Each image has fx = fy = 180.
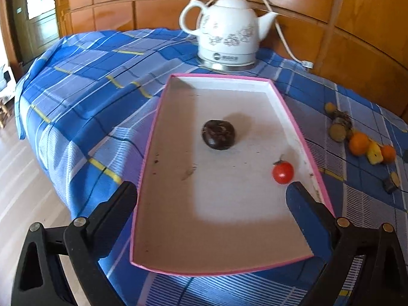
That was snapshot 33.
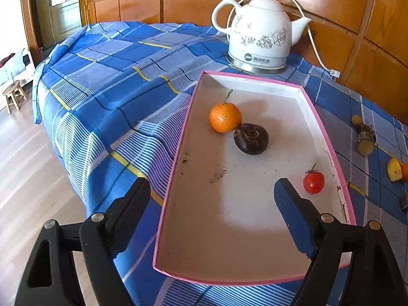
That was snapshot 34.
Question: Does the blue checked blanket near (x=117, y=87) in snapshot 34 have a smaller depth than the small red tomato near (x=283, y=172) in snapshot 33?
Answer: no

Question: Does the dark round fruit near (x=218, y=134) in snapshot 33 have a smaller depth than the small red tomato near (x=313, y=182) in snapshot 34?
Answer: no

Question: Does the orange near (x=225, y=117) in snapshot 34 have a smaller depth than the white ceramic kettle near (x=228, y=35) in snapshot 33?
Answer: yes

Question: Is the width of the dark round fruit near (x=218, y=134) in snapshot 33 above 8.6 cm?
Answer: no

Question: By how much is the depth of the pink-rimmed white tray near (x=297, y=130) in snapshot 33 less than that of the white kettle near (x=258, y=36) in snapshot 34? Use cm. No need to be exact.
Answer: 11 cm

